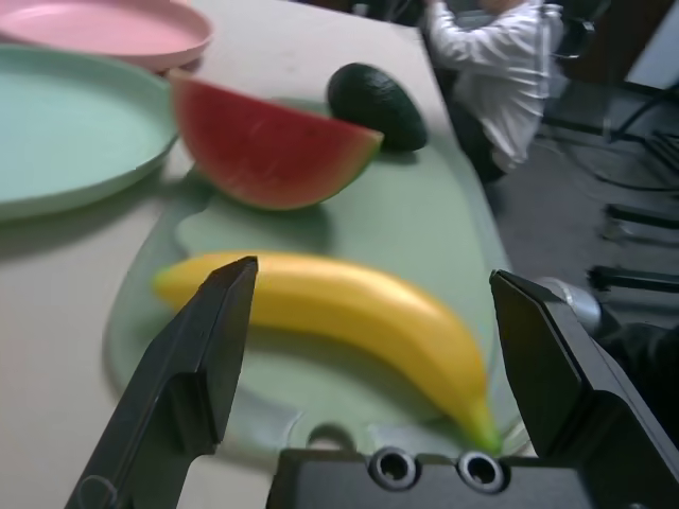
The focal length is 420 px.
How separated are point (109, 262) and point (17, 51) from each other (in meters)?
0.213

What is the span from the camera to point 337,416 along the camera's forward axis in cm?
17.9

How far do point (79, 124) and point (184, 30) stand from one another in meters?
0.210

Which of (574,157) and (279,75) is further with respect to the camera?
(574,157)

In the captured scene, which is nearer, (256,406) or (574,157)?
(256,406)

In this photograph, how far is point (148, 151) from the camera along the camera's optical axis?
0.950 feet

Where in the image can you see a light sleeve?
[499,64]

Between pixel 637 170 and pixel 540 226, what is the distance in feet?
3.144

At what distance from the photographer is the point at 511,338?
0.111m

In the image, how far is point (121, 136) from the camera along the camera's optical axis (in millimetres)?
299

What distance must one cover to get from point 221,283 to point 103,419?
0.102m

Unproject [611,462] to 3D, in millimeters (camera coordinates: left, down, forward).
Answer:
(-51, 38, 77)

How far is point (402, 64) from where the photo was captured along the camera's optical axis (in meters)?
0.559

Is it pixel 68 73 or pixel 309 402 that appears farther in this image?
pixel 68 73

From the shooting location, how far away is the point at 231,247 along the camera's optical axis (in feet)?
0.790

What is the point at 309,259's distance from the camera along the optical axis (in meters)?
0.188

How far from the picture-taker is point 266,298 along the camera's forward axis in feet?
0.593

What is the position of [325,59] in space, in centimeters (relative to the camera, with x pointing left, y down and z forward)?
(1.6, -24.0, 50.9)
